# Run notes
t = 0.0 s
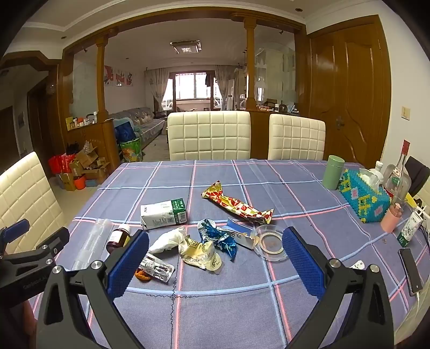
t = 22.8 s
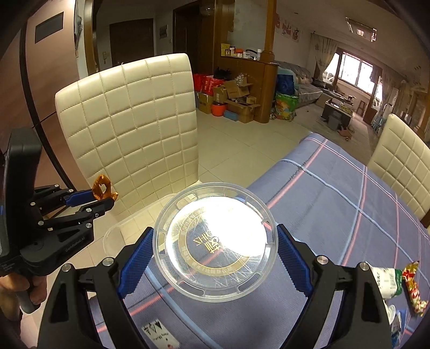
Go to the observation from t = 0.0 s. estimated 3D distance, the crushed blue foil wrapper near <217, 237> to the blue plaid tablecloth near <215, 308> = 14 cm
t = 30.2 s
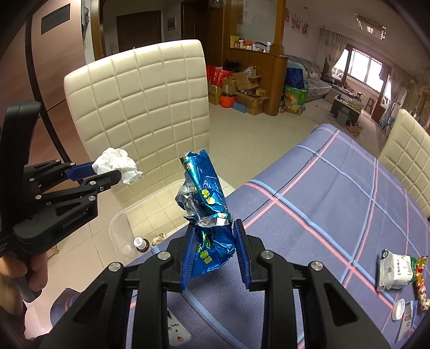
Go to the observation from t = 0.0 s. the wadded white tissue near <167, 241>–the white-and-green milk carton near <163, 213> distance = 8 cm
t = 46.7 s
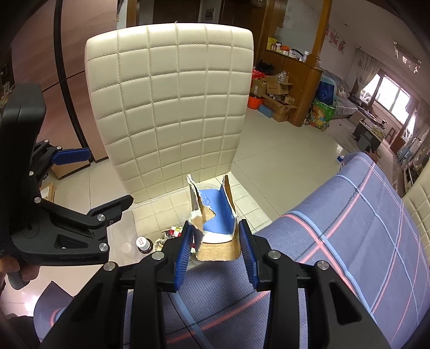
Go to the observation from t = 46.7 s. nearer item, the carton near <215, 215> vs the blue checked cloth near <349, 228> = The carton
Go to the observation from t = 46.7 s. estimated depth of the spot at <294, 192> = 124 cm
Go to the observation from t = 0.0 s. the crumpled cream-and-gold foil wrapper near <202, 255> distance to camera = 27 cm
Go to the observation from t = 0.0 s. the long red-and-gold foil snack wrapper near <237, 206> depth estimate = 41 cm
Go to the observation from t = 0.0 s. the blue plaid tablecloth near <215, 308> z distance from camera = 20 cm
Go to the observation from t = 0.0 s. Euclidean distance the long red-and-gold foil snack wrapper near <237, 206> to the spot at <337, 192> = 39 cm
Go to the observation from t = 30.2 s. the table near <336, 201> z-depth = 22 cm
